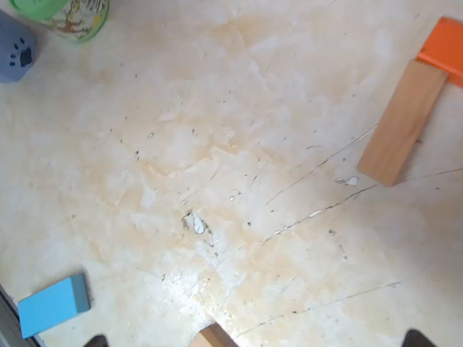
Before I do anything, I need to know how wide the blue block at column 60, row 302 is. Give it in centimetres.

2.9 cm

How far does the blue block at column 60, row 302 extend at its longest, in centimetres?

6.3 cm

